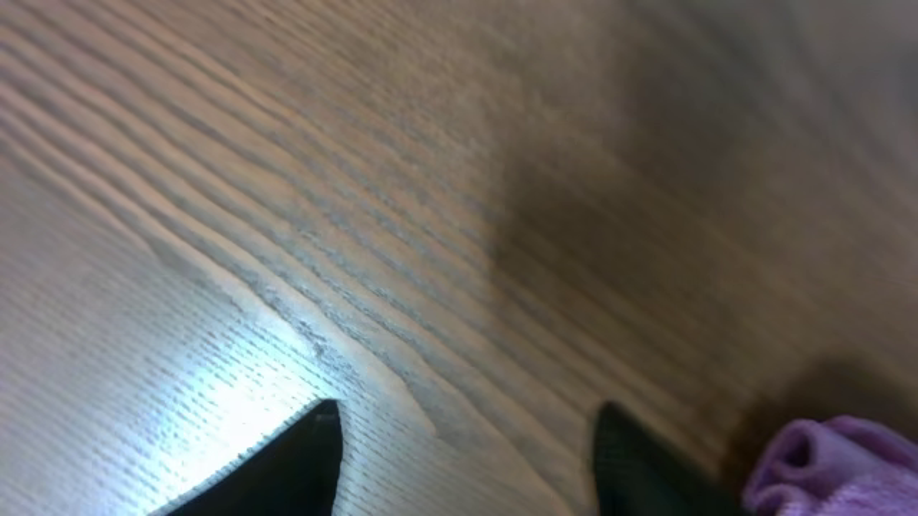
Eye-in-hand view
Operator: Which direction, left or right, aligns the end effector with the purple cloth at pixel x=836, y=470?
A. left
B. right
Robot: B
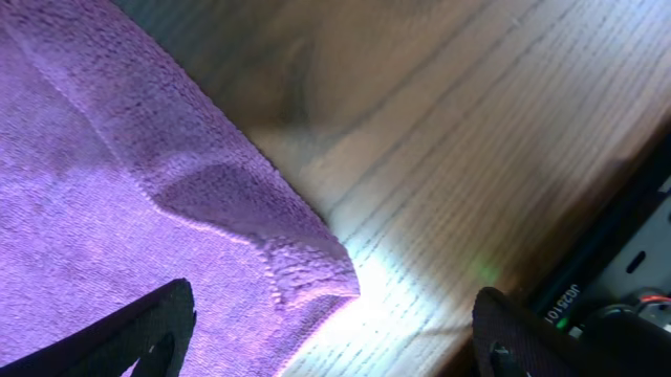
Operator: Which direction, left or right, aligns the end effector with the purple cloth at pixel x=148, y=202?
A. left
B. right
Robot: A
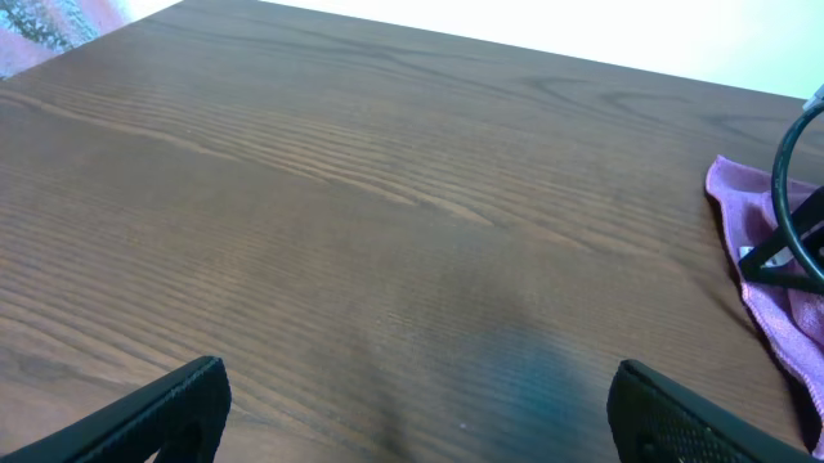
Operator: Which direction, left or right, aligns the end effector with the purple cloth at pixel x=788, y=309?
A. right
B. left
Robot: A
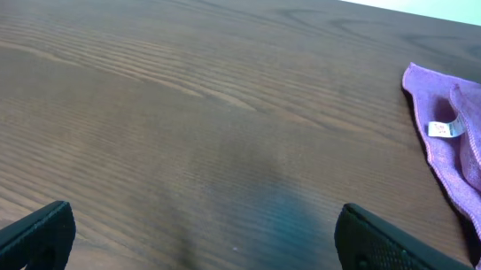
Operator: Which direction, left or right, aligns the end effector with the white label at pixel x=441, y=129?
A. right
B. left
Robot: A
